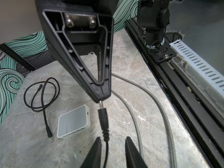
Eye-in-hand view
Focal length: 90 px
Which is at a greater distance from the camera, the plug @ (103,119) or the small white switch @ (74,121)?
The small white switch.
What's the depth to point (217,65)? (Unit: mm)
259 millimeters.
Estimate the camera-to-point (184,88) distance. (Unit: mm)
258 millimeters.
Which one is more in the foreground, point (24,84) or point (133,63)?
Point (133,63).
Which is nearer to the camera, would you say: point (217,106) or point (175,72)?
Point (217,106).
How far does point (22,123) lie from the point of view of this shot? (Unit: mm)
398 millimeters.
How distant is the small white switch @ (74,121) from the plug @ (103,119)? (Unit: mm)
247 millimeters.
